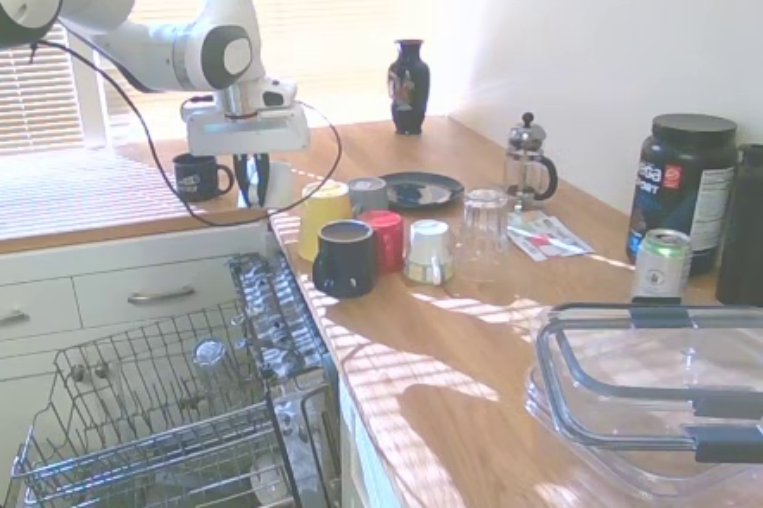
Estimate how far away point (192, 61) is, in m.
0.907
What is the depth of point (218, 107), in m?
1.045
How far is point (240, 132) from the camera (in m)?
1.073
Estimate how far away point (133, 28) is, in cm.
93.6
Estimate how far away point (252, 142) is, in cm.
107.7
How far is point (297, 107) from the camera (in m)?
1.045
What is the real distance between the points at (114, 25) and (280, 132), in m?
0.362
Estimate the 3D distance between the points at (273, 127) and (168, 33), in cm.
22.1
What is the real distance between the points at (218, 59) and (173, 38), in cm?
7.2
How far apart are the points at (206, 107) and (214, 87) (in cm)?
15.0
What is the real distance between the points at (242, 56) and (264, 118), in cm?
12.9
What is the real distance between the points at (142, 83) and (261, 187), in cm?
26.3
